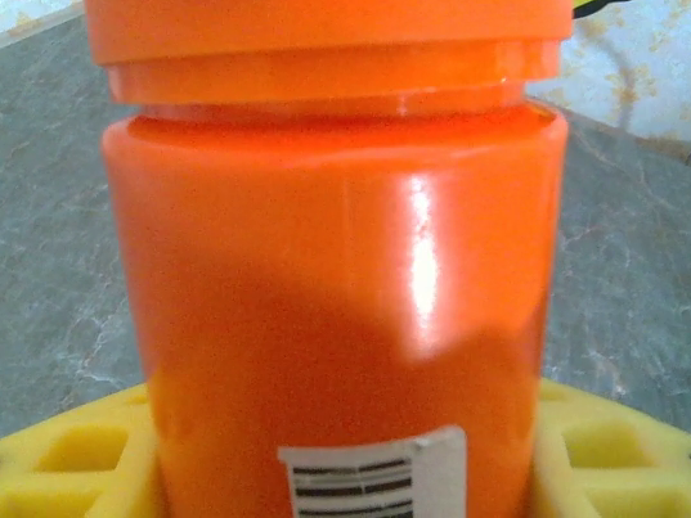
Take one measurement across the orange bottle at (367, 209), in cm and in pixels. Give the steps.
Physical size ~ 4.8 cm
Opposite edges: (115, 209), (556, 209)
Apparent size = 556 - 115 = 441 px
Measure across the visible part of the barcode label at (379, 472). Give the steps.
Physical size ~ 1.9 cm
Opposite edges: (287, 472), (465, 472)
Apparent size = 465 - 287 = 178 px
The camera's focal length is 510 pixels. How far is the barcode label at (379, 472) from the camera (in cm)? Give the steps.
Depth = focal length * physical size / apparent size = 510 * 1.9 / 178 = 5.4 cm
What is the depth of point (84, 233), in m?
0.362
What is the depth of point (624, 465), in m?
0.065
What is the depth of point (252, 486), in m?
0.055
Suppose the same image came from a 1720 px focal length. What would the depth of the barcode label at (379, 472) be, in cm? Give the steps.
Depth = focal length * physical size / apparent size = 1720 * 1.9 / 178 = 18.4 cm
